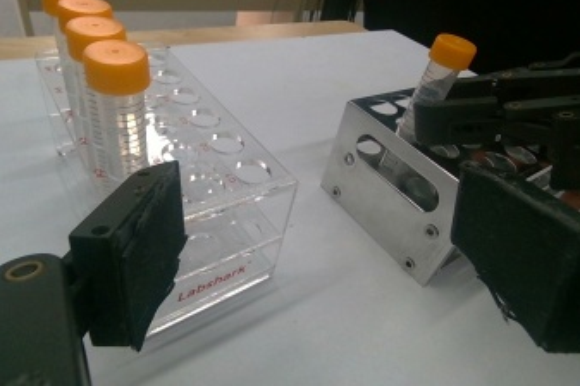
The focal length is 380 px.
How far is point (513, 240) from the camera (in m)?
0.08
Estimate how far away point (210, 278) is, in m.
0.18
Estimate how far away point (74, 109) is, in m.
0.18
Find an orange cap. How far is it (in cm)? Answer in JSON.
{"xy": [114, 57], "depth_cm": 12.2}
